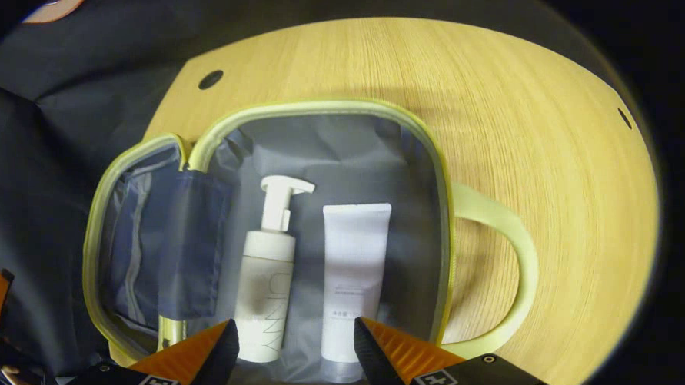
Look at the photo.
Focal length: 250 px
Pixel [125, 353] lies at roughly 5 inches from the camera.
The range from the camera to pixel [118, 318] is 7 inches.
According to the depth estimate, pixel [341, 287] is 7 inches from the camera.
